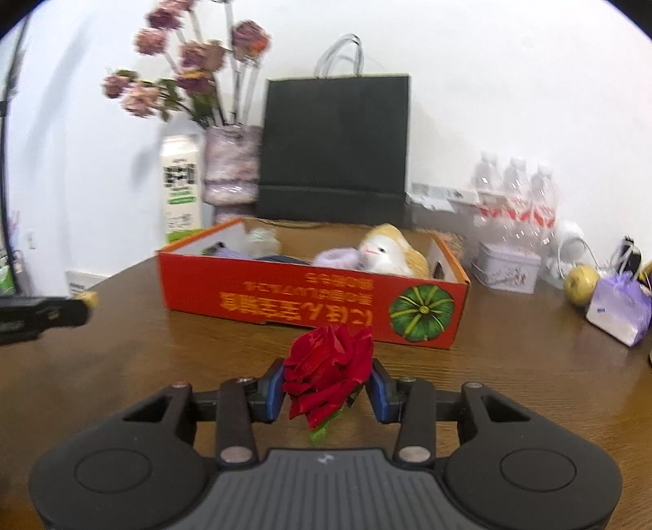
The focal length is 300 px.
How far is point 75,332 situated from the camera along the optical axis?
26.1 cm

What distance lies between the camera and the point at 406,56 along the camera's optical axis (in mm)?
441

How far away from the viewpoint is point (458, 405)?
87 millimetres

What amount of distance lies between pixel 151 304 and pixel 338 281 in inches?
9.75

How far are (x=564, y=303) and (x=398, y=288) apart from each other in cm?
36.9

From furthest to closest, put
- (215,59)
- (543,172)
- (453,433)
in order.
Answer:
(543,172), (215,59), (453,433)

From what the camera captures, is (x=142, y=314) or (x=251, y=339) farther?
(x=142, y=314)

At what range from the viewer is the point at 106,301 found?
0.338 metres

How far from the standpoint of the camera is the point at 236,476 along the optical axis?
48 mm

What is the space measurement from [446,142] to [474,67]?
18.2cm

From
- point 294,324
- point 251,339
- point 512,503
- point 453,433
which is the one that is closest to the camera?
point 512,503

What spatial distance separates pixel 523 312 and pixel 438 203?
0.208 meters

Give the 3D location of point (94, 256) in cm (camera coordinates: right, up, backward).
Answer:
(-80.9, 13.1, -81.7)

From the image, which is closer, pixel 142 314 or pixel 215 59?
pixel 142 314

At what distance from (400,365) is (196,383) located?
6.80 inches

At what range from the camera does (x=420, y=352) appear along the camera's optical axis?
0.274m

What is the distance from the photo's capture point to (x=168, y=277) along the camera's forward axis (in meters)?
0.307

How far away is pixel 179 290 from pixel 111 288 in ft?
0.611

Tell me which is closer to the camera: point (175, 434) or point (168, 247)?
point (175, 434)

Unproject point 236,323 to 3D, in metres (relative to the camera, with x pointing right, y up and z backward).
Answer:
(-0.096, -0.031, -0.308)

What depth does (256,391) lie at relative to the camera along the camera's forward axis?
9.9cm

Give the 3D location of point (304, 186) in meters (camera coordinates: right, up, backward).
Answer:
(-0.038, 0.179, -0.483)

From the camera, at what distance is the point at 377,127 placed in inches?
16.26
